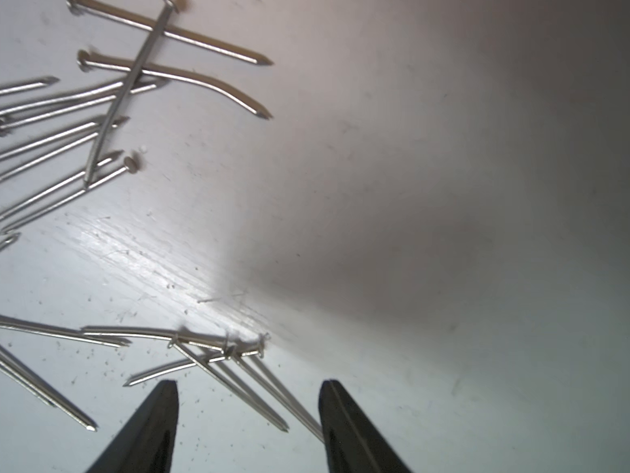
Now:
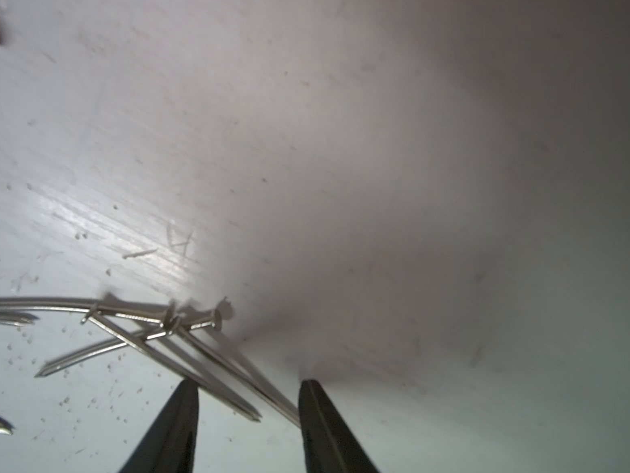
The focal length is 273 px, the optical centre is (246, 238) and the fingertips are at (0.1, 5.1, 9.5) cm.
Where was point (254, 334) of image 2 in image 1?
[287, 362]
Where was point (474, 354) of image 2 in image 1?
[454, 383]
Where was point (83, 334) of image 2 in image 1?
[161, 356]
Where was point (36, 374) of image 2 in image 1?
[123, 384]
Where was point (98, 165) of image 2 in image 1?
[189, 241]
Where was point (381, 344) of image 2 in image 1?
[381, 374]
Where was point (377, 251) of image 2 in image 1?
[376, 305]
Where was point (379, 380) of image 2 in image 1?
[381, 402]
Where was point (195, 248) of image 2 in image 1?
[248, 298]
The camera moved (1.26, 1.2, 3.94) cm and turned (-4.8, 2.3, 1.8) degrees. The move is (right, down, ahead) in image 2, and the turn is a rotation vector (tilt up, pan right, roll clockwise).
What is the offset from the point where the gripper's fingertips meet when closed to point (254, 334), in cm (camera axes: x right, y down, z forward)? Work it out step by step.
In image 1: (287, 362)
Lens distortion: small
Without the rotation = (287, 362) rotated by (4.8, -2.3, -1.8) degrees = (278, 334)
Disparity in x = 278 - 254 = 24 px
Pixels from centre = 278 - 246 = 32 px
Depth = (focal length × move right - pixels from centre × move ahead) / disparity = (273 × 1.26 - 32 × 3.94) / 24 = (343.98 - 126.08) / 24 = 217.9 / 24 = 9.1 cm
Right of the camera ≈ 0.3 cm
Down from the camera ≈ 3.0 cm
Offset = (right, down, depth) - fingertips = (0.3, 3.0, 9.1) - (0.1, 5.1, 9.5) = (0.2, -2.1, -0.4) cm
Would closing now pinch that exact spot? no
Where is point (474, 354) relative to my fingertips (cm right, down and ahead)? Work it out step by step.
In image 1: (454, 383)
Lens distortion: small
Without the rotation = (454, 383) rotated by (4.8, -2.3, -1.8) degrees = (434, 345)
Disparity in x = 434 - 474 = -40 px
Pixels from centre = 434 - 246 = 188 px
Depth = (focal length × move right - pixels from centre × move ahead) / disparity = (273 × 1.26 - 188 × 3.94) / (-40) = (343.98 - 740.72) / (-40) = -396.74 / (-40) = 9.9 cm
Right of the camera ≈ 8.3 cm
Down from the camera ≈ 3.9 cm
Offset = (right, down, depth) - fingertips = (8.3, 3.9, 9.9) - (0.1, 5.1, 9.5) = (8.2, -1.2, 0.4) cm
Would closing now pinch that exact spot? no
